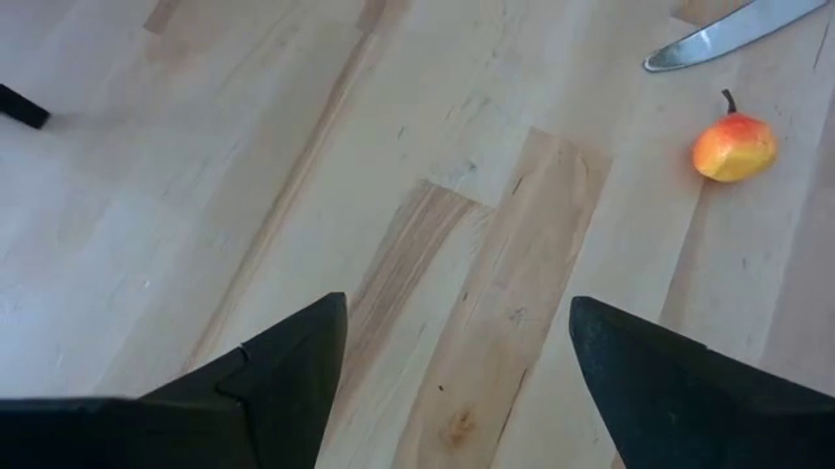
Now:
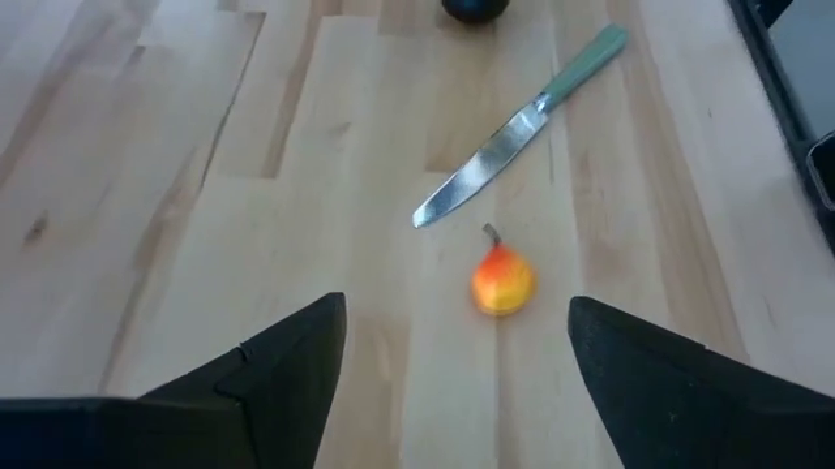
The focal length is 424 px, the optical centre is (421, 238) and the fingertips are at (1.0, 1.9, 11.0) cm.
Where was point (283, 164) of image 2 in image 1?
out of view
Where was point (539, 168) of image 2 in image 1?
[802, 52]
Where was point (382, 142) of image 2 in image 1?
out of view
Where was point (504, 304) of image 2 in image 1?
[724, 170]
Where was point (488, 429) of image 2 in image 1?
[663, 282]
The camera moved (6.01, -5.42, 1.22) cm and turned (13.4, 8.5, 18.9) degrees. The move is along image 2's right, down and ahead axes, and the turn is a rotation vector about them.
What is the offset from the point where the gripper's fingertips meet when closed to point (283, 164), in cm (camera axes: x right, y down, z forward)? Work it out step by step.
Match in image 1: out of view, so can't triangulate
Estimated depth ≈ 25.7 cm
Right of the camera = (x − centre x) × depth / focal length = (283 − 421) × 25.7 / 424 = -8.4 cm
Down from the camera = (y − centre y) × depth / focal length = (164 − 238) × 25.7 / 424 = -4.5 cm
From the fingertips = (right, down, depth) − fingertips = (-8.4, -4.5, 25.7) − (1.0, 1.9, 11.0) = (-9.4, -6.4, 14.7) cm
If I closed now, would that point be between the fingertips? no
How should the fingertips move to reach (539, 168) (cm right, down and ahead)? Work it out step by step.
Match in image 1: (802, 52)
Lens distortion: small
With the camera's turn undone = (802, 52) rotated by (-13.4, -8.5, -18.9) degrees = (626, 90)
Shift in x = 626 − 539 = 87 px
Pixels from centre = 626 − 421 = 205 px
Depth = (focal length × move right − pixels from centre × move ahead) / shift = (424 × 6.01 − 205 × 1.22) / 87 = (2548.24 − 250.1) / 87 = 2298.14 / 87 = 26.4 cm
Right of the camera = (x − centre x) × depth / focal length = (539 − 421) × 26.4 / 424 = 7.3 cm
Down from the camera = (y − centre y) × depth / focal length = (168 − 238) × 26.4 / 424 = -4.4 cm
From the fingertips = (right, down, depth) − fingertips = (7.3, -4.4, 26.4) − (1.0, 1.9, 11.0) = (6.3, -6.3, 15.4) cm
If I closed now, would that point be between the fingertips? no
